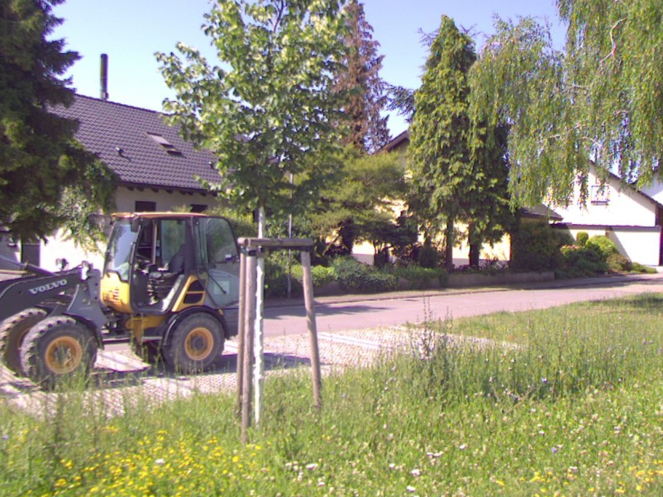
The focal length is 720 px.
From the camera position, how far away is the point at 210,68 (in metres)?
5.84

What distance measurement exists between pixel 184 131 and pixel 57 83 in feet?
47.5

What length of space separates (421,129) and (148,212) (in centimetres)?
2171

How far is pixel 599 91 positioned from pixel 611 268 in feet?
77.0

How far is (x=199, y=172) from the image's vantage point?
633 cm

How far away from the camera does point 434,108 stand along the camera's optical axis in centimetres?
3031

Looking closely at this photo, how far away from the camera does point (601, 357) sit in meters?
7.45

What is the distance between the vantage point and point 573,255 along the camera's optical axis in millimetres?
39422

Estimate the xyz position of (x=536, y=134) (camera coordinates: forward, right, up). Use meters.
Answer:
(20.14, 5.79, 3.06)

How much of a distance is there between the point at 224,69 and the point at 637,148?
15169mm

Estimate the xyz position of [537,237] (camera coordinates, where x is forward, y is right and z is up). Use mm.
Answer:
(35702, 10276, 514)

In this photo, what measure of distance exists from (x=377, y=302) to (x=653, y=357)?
1621 centimetres

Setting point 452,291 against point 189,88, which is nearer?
point 189,88

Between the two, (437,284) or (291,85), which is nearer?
(291,85)

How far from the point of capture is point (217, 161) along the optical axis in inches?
232

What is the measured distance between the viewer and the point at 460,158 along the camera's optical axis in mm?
29912

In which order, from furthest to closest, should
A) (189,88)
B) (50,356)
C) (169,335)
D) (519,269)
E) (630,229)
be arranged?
1. (630,229)
2. (519,269)
3. (169,335)
4. (50,356)
5. (189,88)

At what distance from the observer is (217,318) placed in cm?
1176

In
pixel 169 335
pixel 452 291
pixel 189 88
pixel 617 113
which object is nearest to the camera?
pixel 189 88

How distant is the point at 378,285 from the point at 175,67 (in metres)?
21.4

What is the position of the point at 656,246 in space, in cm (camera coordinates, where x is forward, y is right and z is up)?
(4924, 2238, 12)

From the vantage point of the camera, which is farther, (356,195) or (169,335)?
(356,195)

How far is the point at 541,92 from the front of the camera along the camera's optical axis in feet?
66.7
